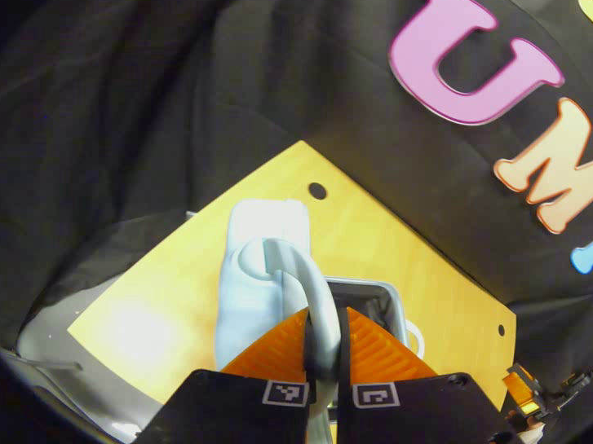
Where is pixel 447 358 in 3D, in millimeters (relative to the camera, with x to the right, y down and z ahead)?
(378, 425, 516)

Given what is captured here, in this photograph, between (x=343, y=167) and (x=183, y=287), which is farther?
(x=343, y=167)

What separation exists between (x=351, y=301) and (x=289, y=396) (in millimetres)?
460

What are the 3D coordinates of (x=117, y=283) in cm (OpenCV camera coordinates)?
(-29.4, 11.7, 34.1)

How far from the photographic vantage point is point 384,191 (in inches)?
26.99

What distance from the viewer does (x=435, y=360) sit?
50.4 centimetres

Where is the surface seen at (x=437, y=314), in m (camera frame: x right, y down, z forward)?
(0.367, 0.293, 0.586)

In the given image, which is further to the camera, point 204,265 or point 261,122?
point 261,122

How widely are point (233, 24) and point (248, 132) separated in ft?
1.29

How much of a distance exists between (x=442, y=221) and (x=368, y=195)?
0.760 feet

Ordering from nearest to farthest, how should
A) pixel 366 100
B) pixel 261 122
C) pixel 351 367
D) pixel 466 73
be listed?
1. pixel 351 367
2. pixel 466 73
3. pixel 366 100
4. pixel 261 122

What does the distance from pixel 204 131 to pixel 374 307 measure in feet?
2.67

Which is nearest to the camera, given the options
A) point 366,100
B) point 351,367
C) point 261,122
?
point 351,367

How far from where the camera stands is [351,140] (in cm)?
62.2

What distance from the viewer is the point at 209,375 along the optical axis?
0.07 metres

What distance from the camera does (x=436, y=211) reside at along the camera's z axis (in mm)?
625

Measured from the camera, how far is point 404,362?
0.277 ft

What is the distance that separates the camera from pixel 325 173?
70.6cm

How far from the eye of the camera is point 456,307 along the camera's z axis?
0.62 meters

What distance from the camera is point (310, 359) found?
0.305 ft

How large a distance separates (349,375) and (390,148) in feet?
1.97

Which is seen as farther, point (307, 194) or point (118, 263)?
point (118, 263)

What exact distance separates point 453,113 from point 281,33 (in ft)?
1.50
